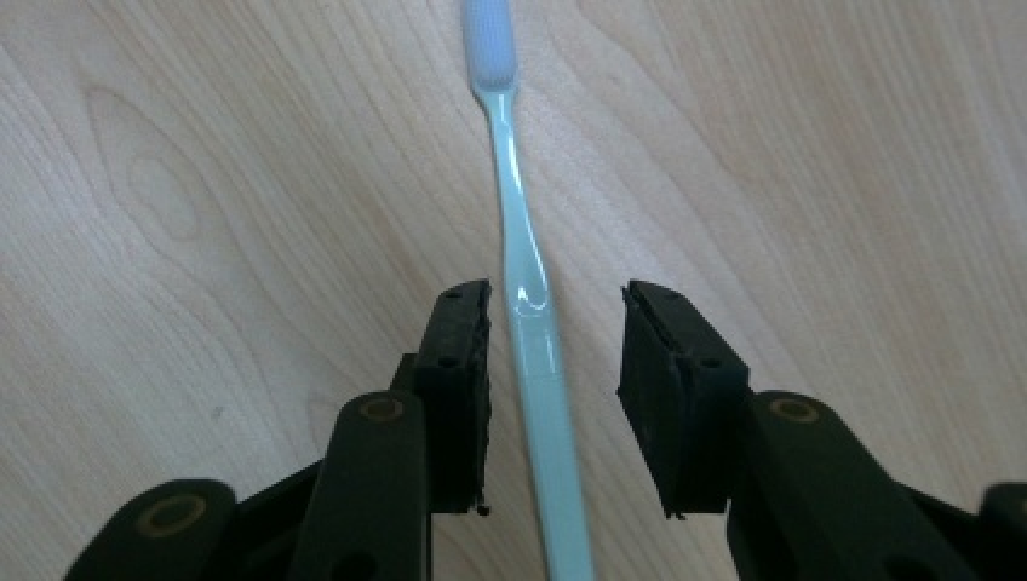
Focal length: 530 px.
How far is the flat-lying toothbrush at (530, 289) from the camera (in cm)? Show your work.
Real size ≈ 1.2 cm
Edges: (506, 293), (549, 287)
Size in the image = √((549 - 506)² + (293 - 287)²) = 43 px
Distance = focal length · real size / size in the image = 530 · 1.2 / 43 = 14.8 cm
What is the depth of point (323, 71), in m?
0.136
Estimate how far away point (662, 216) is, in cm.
14.5
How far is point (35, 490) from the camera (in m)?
0.143
